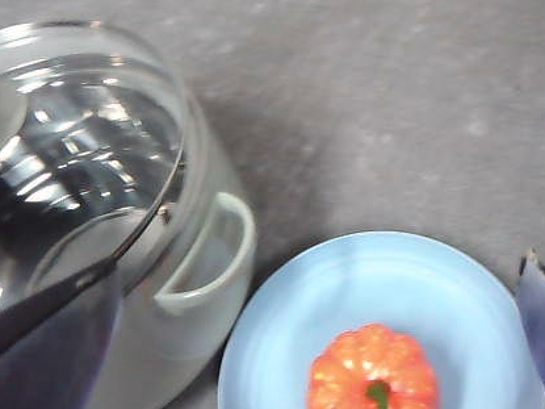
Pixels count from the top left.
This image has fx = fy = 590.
Which side of the orange-red pumpkin near (374,388), right or left in the camera view, faces away from the sage-green steamer near (187,278)? Answer: Right.
If a vertical crop line were drawn between the sage-green steamer near (187,278) and the orange-red pumpkin near (374,388), which side, right or left, should you keep to retain the sage-green steamer near (187,278)? Answer: Left.
If you covered the half of the photo that doesn't show the part of the blue plate near (455,305), which half would stay visible, right or left? Answer: Right.
Is the left half of the image free of the part of the blue plate near (455,305)? Answer: Yes.
